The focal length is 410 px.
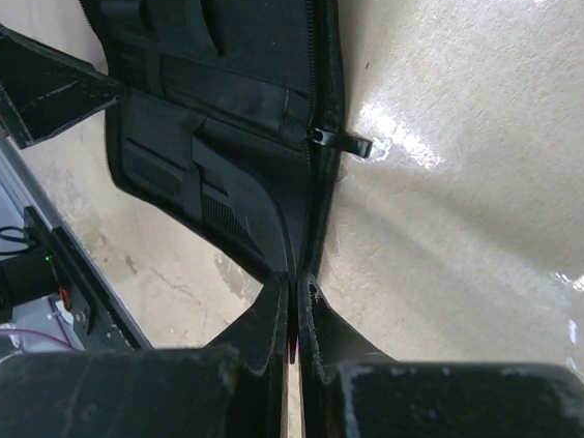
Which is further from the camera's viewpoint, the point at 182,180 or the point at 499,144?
the point at 182,180

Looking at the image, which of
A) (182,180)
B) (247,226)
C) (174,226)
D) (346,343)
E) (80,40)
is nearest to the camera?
(346,343)

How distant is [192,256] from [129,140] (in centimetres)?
10.5

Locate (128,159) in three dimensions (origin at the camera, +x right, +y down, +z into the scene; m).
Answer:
(-0.134, -0.048, 0.338)

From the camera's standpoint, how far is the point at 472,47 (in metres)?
0.154

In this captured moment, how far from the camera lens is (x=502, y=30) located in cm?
14.6

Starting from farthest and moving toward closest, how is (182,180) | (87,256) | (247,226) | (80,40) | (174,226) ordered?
(87,256)
(80,40)
(174,226)
(182,180)
(247,226)

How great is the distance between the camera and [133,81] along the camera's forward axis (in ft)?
1.001

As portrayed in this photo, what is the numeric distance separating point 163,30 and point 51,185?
0.355 m

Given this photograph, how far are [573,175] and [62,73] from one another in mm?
296

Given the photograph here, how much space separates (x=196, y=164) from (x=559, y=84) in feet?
0.681

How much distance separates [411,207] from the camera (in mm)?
188

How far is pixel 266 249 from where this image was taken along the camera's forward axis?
0.812 feet

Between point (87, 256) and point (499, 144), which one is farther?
point (87, 256)

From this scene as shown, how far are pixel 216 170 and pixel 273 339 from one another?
0.620ft

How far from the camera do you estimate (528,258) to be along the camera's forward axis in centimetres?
15.9

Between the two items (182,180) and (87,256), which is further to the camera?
(87,256)

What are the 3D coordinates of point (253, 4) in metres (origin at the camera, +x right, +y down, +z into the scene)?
(-0.018, -0.098, 0.189)

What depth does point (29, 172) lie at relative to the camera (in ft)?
1.846

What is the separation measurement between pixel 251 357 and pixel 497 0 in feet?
0.491

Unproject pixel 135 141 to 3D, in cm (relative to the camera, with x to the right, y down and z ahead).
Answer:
(-12.4, -6.1, 32.5)

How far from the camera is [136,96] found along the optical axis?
12.12 inches

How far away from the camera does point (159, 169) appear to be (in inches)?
12.17
